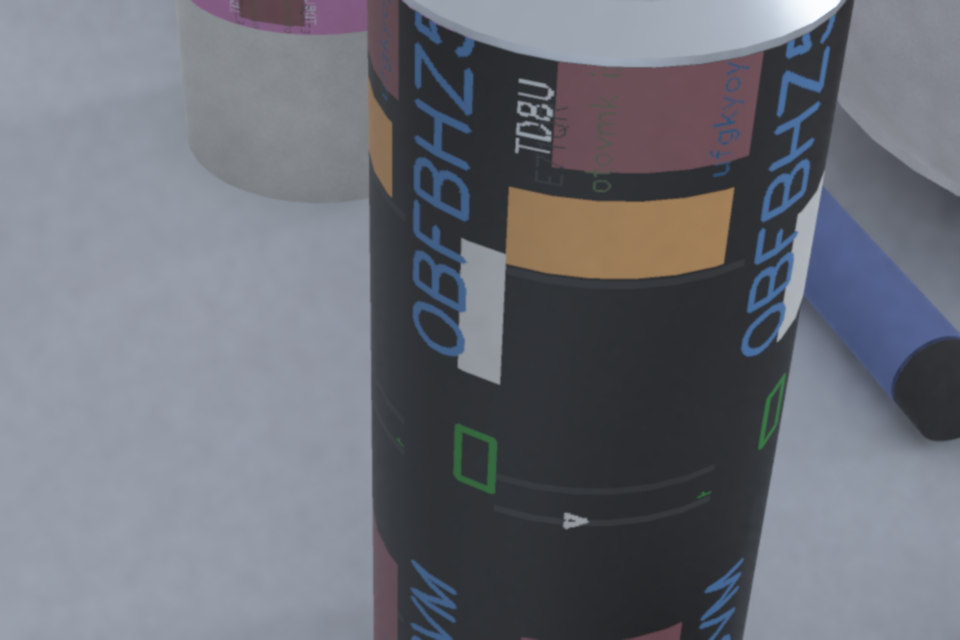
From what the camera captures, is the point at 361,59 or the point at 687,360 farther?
the point at 361,59

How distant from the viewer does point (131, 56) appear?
0.428m

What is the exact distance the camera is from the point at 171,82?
420mm

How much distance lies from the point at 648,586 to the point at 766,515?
0.307 feet

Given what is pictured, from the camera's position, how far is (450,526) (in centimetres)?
22.4

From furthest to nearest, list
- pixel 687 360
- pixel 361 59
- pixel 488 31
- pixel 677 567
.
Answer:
pixel 361 59 > pixel 677 567 > pixel 687 360 > pixel 488 31

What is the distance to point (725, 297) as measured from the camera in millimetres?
200

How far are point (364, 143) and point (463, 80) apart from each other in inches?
7.61

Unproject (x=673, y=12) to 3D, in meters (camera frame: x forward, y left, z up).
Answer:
(0.178, -0.019, 0.030)

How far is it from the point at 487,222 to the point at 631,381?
25mm

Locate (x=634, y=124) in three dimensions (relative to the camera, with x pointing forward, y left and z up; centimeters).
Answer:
(18.2, -1.5, 1.9)

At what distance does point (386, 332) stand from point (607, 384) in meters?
0.030

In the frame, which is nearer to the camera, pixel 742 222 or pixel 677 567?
pixel 742 222

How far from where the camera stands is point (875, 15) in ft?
1.366

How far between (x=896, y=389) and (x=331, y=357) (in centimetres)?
10.4

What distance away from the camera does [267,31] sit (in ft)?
1.179

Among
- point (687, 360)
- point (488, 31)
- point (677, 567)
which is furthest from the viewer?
point (677, 567)

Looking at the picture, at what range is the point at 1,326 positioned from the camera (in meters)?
0.349

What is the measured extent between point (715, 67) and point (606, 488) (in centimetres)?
5.6

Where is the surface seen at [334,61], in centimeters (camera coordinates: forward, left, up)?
(36.3, 2.9, 5.1)

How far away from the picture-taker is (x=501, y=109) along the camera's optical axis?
0.184 m

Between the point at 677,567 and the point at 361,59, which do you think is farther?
the point at 361,59

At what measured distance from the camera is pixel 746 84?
183mm
